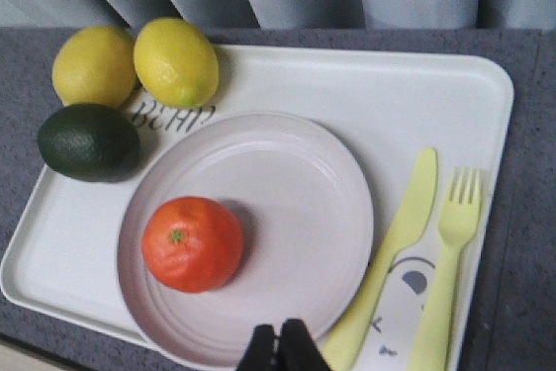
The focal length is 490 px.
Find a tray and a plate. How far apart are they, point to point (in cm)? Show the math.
Tray: at (391, 104), depth ≈ 37.4 cm
Plate: at (294, 185), depth ≈ 37.7 cm
Difference across the image ≈ 9.6 cm
Depth difference = 37.7 − 37.4 = 0.3 cm
Total distance = √(difference across the image² + depth difference²) = √(9.6² + 0.3²) = 9.6 cm
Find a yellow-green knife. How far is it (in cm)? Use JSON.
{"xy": [340, 350], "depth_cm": 31.9}
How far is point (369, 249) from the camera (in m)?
0.328
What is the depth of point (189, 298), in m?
0.371
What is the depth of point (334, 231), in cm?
35.5
